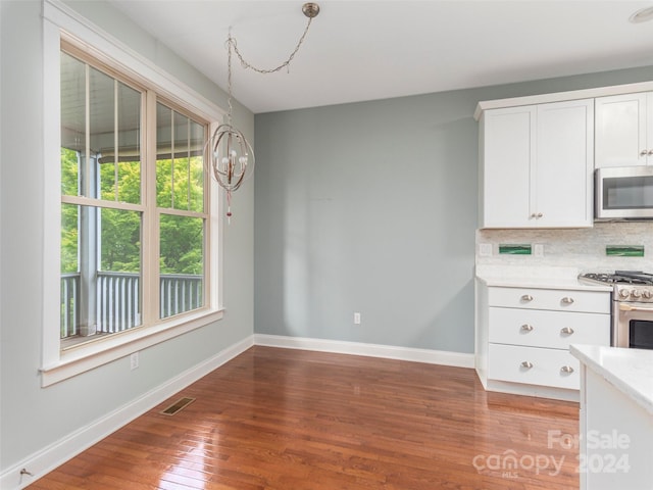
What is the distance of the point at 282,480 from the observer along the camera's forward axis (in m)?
1.72

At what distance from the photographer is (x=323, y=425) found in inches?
88.0

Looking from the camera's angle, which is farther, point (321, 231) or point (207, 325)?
point (321, 231)

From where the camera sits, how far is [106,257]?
2.26 metres

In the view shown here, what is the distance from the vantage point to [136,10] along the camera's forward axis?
221 cm

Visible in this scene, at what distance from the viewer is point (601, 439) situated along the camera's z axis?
39.7 inches

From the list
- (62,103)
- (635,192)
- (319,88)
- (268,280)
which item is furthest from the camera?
(268,280)

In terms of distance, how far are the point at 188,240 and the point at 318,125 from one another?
1.94m

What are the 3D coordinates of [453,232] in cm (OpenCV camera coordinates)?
(131, -13, 338)

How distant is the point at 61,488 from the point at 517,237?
12.4ft

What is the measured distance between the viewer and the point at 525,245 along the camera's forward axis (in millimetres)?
3148

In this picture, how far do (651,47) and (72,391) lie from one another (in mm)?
4793

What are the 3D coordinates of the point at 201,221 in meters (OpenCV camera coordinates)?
(-1.24, -0.24, 3.25)

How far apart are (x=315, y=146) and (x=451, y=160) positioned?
4.91ft

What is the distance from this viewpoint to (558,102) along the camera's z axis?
2773 millimetres

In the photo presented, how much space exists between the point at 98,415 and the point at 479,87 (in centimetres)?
416

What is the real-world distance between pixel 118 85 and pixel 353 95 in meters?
2.16

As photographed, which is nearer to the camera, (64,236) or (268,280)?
(64,236)

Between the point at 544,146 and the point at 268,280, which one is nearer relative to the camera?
the point at 544,146

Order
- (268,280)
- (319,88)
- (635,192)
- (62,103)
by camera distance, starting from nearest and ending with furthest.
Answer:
(62,103) < (635,192) < (319,88) < (268,280)

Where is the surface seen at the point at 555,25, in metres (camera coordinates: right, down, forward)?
(1.63, -1.56, 2.33)

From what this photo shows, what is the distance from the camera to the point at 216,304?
3311 millimetres

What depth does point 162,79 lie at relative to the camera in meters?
2.56
